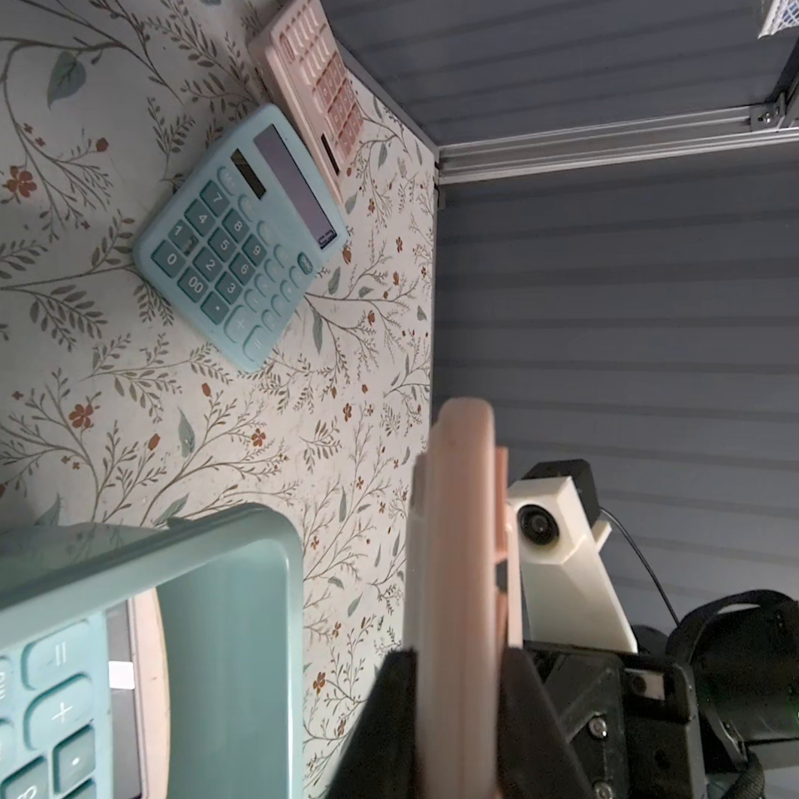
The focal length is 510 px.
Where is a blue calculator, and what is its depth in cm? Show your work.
Location: (231, 251)
Edge pixels: (186, 318), (313, 160)
Span in the image = sqrt((313 - 186)^2 + (318 - 160)^2) = 203 px
Actual span: about 15.1 cm
Depth = focal length * actual span / span in the image = 510 * 15.1 / 203 = 37.9 cm
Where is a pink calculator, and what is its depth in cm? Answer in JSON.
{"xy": [296, 52], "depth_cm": 39.1}
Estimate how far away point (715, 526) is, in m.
0.661
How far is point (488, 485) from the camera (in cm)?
8.4
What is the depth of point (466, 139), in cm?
72.9
